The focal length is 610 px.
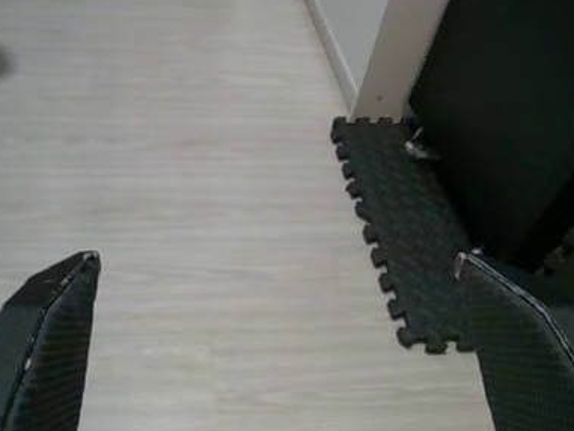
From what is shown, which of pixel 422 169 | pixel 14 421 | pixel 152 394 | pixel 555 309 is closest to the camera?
pixel 14 421

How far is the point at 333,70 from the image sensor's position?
149.4 cm

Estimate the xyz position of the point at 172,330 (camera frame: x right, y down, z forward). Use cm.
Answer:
(-18.4, 18.4, 97.3)

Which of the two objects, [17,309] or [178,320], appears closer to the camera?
[17,309]

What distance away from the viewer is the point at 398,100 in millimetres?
1381

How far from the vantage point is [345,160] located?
4.268ft

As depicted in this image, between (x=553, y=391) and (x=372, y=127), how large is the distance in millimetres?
1313

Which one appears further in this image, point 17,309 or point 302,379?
point 302,379

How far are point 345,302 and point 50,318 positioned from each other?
100.0 centimetres

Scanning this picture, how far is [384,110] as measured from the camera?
1.40 meters

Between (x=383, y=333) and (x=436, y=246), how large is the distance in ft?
0.72

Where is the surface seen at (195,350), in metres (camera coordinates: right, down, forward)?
(-0.144, 0.210, 0.956)

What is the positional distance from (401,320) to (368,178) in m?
0.32

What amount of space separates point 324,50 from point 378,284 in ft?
2.35

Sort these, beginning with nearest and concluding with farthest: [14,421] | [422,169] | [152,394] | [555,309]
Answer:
[14,421]
[555,309]
[152,394]
[422,169]

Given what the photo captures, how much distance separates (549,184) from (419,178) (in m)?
0.35

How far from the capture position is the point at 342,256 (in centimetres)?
113.2

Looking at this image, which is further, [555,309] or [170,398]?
[170,398]

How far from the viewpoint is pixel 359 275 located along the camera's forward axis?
1112 millimetres

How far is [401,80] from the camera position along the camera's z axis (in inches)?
52.79

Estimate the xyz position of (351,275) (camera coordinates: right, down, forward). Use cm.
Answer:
(11.3, 10.5, 110.9)

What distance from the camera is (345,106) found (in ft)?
4.70

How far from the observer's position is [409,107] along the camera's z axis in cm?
140.1
